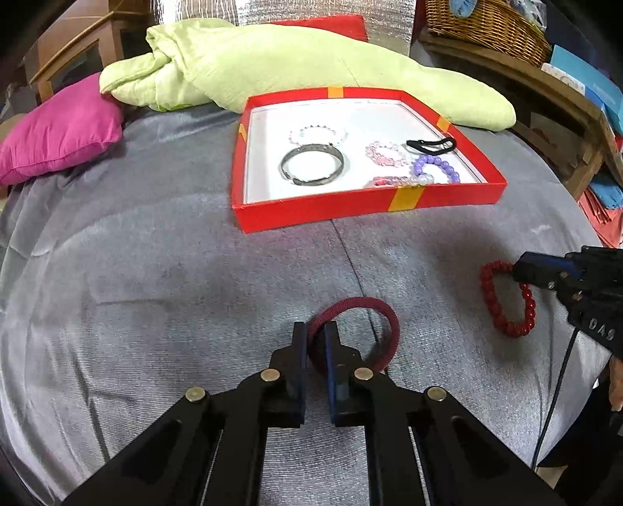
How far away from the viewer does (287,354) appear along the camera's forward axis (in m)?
0.094

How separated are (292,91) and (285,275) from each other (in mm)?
316

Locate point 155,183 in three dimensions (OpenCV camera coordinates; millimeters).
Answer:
(-184, -100, 227)

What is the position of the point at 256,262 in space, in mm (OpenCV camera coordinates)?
(-37, -3, 160)

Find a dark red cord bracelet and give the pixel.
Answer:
(393, 320)

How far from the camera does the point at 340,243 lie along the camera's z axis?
0.169 metres

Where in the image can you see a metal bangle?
(312, 167)

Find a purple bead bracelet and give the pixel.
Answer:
[435,167]

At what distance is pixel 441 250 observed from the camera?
164 millimetres

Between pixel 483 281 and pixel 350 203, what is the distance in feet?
0.391

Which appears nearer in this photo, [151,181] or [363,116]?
[151,181]

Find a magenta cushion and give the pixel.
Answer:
(58, 129)

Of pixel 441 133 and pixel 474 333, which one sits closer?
pixel 474 333

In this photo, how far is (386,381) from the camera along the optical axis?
2.87 inches

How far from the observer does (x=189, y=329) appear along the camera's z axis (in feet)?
0.424

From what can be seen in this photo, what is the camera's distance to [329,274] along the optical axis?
15.4cm

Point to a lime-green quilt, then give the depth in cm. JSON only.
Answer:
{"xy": [311, 65], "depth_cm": 27.4}

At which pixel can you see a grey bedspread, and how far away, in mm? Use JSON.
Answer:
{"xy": [155, 272], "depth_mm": 154}

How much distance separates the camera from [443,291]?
14.4 cm

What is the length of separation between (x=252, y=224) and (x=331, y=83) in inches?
11.84

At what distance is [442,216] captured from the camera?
0.185 meters

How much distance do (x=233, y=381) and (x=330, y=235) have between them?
0.387 ft

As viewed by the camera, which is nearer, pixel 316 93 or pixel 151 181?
pixel 151 181
